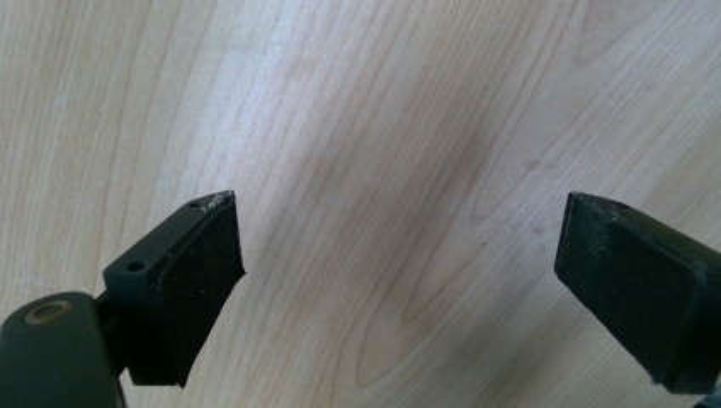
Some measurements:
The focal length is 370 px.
Please compute the straight-line distance between the point at (x=298, y=46) and the point at (x=529, y=220). Use millimeters.
Answer: 98mm
Please compute the straight-line distance between the point at (x=408, y=36) and the point at (x=191, y=68). Use millimeters.
Answer: 71mm
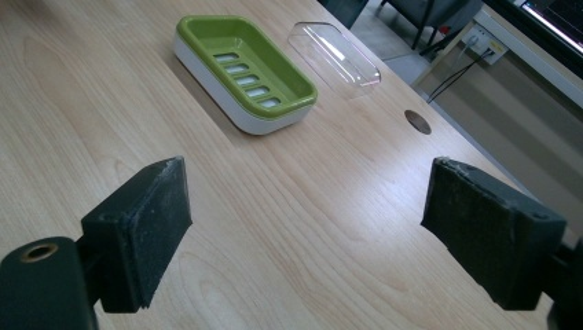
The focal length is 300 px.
Please compute the straight-line distance between the point at (x=95, y=157) and the point at (x=96, y=264). Use millimeters.
Answer: 159mm
Please compute the straight-line distance between the point at (x=28, y=123) and the point at (x=523, y=222). Use millimeters.
Answer: 252mm
